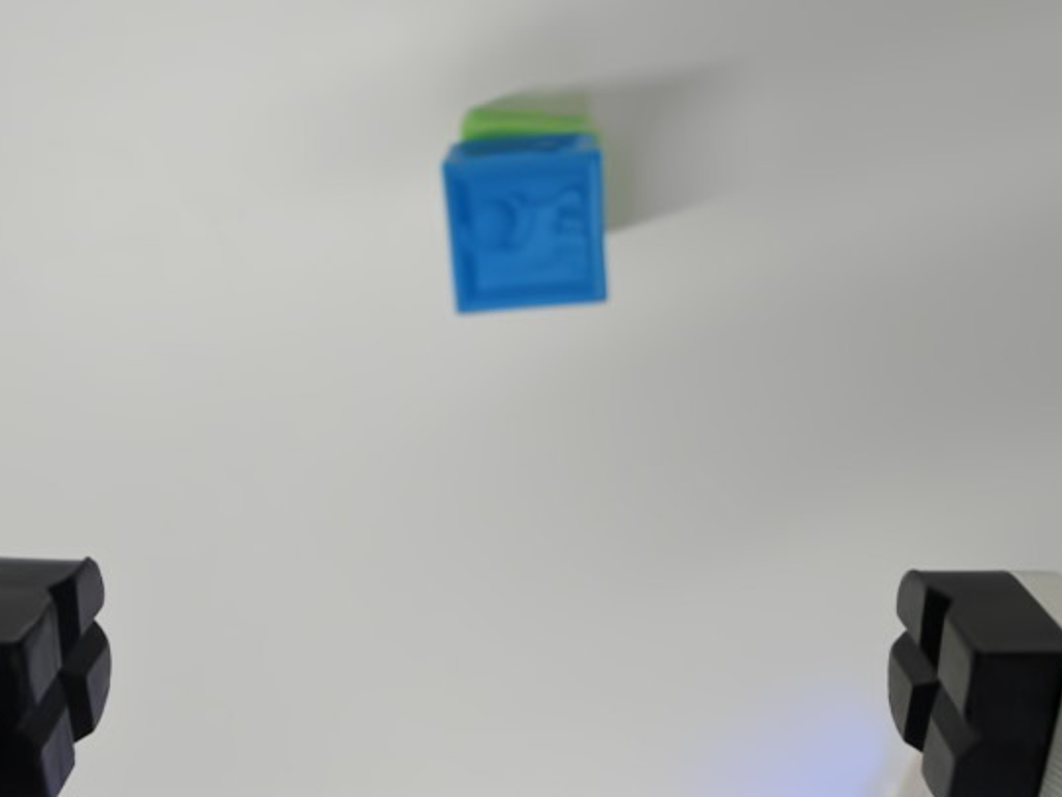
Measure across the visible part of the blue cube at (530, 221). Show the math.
Physical size ≈ 5.1 cm
Edge pixels: (451, 226), (602, 217)
Size in the image = √((602 - 451)² + (226 - 217)²) = 151 px
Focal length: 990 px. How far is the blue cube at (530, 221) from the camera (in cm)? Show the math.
Depth = focal length · physical size / size in the image = 990 · 5.1 / 151 = 33.4 cm
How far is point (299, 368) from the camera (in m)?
0.465
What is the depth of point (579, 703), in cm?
51.7
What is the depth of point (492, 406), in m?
0.469
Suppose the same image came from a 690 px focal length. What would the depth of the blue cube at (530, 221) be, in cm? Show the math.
Depth = focal length · physical size / size in the image = 690 · 5.1 / 151 = 23.3 cm
